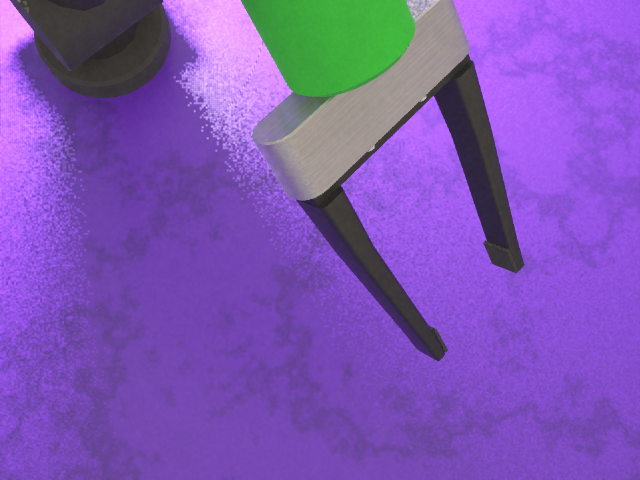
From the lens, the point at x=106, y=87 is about 80.0 centimetres away.
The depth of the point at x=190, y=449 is 73.6 centimetres.
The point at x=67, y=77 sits 79.6 centimetres from the camera.
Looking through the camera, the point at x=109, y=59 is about 80.0 centimetres away.
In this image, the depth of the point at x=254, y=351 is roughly 75.9 centimetres.
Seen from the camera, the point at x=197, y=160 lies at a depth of 80.9 centimetres.
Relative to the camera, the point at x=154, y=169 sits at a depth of 80.7 centimetres.
